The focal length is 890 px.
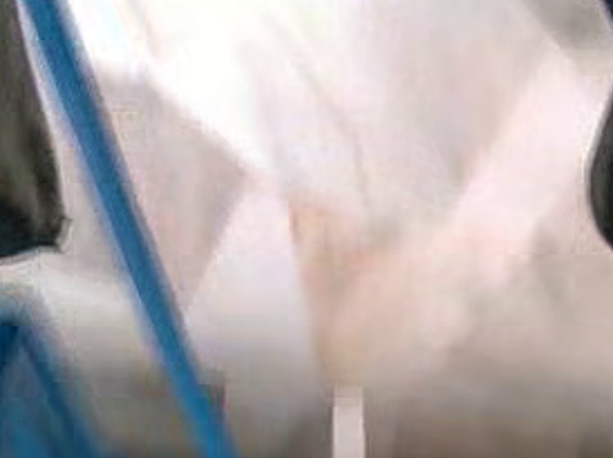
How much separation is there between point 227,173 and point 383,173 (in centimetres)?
16.1

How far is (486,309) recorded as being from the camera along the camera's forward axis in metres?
1.033

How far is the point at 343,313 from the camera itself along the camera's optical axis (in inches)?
40.73

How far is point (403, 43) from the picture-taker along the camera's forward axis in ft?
2.836

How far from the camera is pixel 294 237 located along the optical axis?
978 millimetres

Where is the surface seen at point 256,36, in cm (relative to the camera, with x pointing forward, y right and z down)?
(86.0, -4.7, -17.9)

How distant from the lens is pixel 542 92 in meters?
0.889

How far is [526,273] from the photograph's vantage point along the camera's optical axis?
100.4 centimetres

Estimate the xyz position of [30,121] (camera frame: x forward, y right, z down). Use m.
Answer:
(0.087, -0.026, -0.010)

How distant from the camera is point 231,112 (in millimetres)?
901

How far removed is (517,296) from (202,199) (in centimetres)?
37.1

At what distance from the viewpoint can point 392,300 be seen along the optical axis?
3.360 ft

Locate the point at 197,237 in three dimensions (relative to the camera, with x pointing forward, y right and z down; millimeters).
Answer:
(979, -118, 11)

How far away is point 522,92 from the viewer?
89.1 cm

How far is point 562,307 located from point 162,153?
1.581ft
